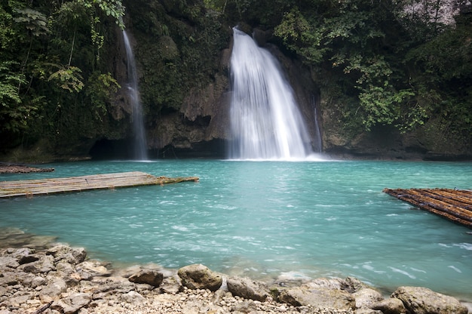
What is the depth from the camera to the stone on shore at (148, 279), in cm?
329.7
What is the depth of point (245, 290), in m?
3.140
